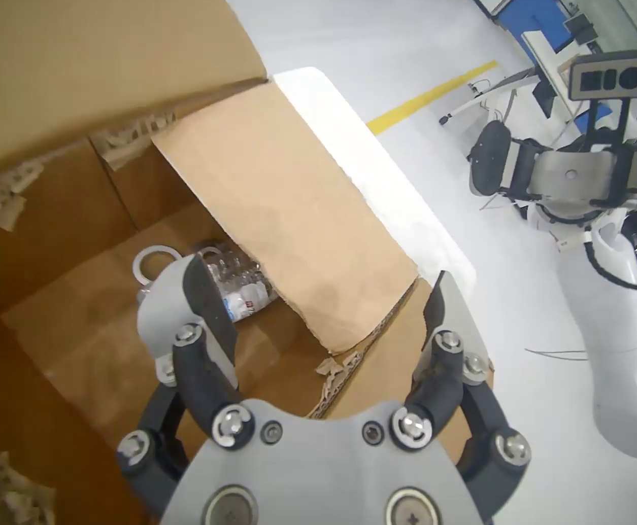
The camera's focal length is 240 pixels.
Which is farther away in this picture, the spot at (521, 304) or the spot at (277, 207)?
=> the spot at (521, 304)
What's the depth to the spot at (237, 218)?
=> approx. 19 cm
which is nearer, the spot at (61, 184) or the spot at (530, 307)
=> the spot at (61, 184)
